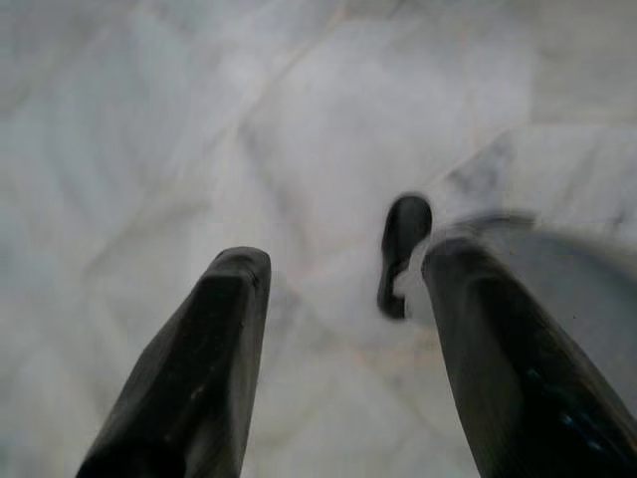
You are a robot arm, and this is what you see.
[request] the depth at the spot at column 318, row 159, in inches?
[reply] 24.2 in.
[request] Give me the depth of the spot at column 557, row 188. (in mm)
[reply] 601 mm.
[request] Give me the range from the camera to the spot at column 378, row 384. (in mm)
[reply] 639 mm.
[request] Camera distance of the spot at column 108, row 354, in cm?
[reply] 67.4 cm.
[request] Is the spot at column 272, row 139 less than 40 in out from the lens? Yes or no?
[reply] Yes.
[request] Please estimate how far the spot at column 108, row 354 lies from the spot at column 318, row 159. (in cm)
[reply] 47.2 cm.
